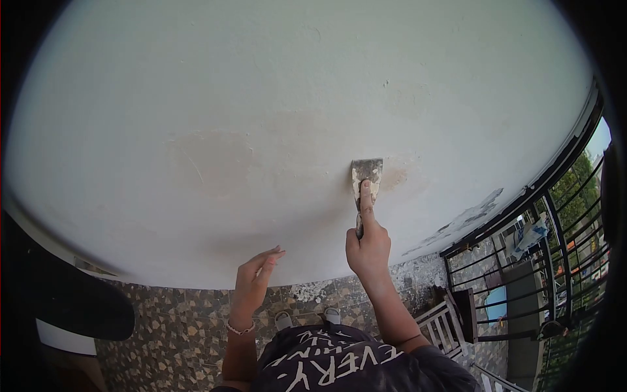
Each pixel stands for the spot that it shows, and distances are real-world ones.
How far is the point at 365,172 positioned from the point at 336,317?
1384 millimetres

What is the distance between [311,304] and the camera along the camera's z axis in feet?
4.495

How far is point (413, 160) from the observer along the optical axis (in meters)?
0.310

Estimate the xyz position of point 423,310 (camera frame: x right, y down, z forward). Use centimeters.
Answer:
(99.9, 101.6, 136.3)

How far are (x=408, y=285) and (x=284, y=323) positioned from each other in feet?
3.517

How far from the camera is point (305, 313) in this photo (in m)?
1.333

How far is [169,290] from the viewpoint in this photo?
4.567 ft

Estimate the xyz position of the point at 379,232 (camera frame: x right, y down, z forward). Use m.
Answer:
(0.114, 0.061, 0.313)

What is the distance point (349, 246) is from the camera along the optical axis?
1.072 feet

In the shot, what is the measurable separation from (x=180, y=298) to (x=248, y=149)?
5.996ft

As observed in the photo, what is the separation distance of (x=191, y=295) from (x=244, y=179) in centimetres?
167.4

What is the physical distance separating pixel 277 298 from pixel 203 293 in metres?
0.667

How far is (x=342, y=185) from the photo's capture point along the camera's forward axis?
342 mm

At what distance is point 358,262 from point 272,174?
200mm

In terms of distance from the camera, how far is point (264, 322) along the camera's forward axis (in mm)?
1281

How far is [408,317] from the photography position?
32.0 centimetres

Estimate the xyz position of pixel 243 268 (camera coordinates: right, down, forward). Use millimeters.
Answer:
(-130, 141, 355)

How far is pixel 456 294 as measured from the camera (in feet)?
3.343
